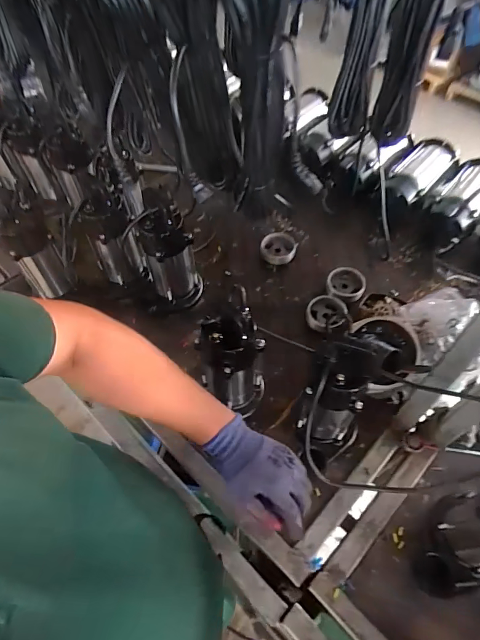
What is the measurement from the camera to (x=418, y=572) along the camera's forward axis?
0.651 m

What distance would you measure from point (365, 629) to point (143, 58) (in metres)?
0.903

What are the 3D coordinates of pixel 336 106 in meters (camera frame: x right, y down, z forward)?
(0.184, -0.408, 0.771)

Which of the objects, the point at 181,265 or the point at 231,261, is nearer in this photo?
the point at 181,265

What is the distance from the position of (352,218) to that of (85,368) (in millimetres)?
842

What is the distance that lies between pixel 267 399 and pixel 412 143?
0.836m

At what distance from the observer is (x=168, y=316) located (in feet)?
2.941

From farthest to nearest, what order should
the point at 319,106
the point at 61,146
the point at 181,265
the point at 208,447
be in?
1. the point at 319,106
2. the point at 61,146
3. the point at 181,265
4. the point at 208,447

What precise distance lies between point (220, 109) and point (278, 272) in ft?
1.688

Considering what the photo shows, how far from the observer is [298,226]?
1.115 metres

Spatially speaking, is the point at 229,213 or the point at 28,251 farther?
the point at 229,213

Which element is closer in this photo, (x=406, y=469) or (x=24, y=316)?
(x=24, y=316)

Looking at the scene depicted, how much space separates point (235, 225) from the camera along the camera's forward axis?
1.105 m

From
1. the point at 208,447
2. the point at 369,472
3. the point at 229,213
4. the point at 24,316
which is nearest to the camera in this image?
the point at 24,316

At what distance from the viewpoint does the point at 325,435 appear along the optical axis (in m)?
0.717

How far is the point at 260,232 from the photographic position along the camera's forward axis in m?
1.104

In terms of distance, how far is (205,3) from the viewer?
0.427 m

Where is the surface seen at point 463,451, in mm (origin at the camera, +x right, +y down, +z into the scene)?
(421, 247, 759)

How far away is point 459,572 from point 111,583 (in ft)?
1.813

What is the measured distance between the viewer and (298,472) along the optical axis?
0.533 metres

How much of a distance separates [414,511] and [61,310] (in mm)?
664

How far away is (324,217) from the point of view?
3.650 feet

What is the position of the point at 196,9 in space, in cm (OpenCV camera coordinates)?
(-4.8, -33.6, 43.6)
